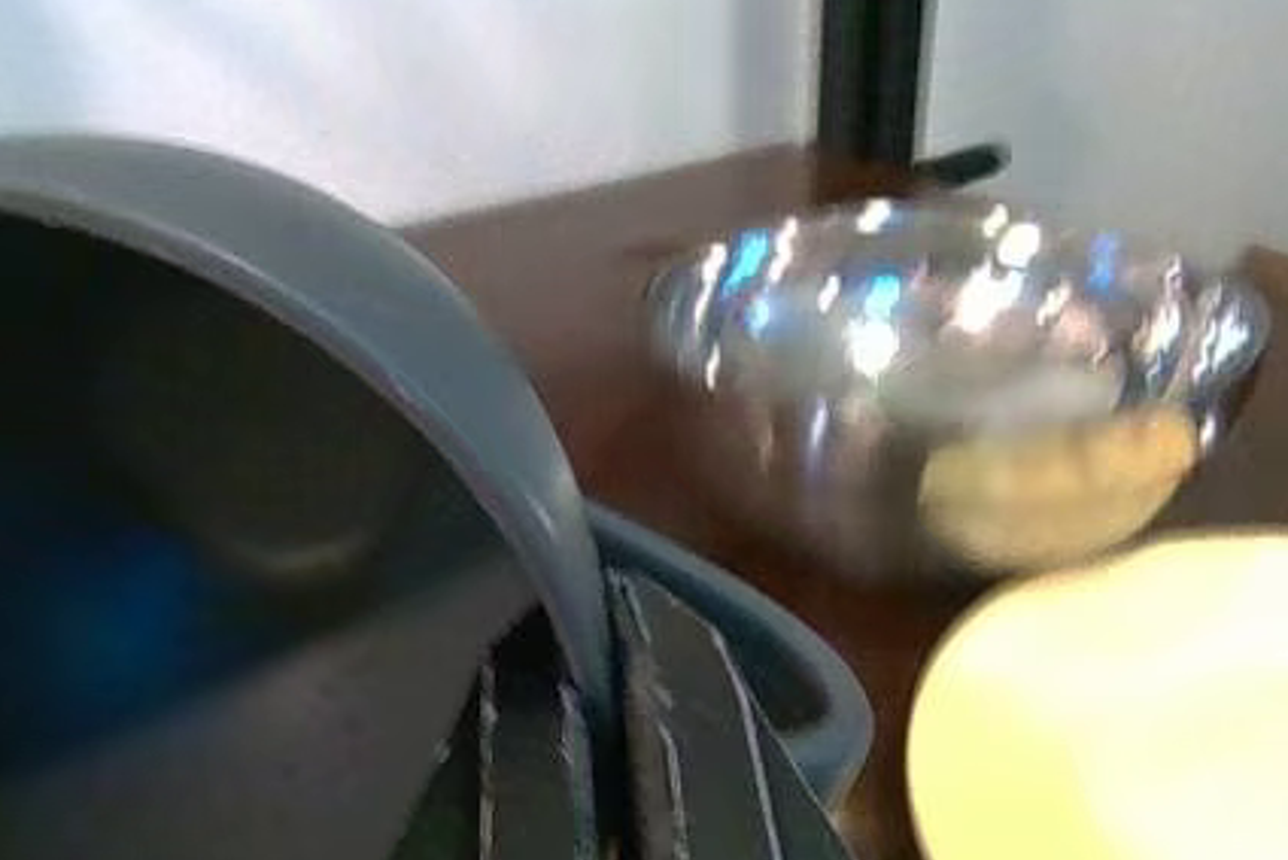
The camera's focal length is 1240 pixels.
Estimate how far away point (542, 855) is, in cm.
6.8
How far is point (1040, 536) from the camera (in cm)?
28.7
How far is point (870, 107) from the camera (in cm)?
95.1
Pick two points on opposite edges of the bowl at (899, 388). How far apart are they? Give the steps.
Physical size ~ 14.4 cm
Endpoints: (681, 388), (1243, 388)
Size in the image = 1243 - 681 = 562 px
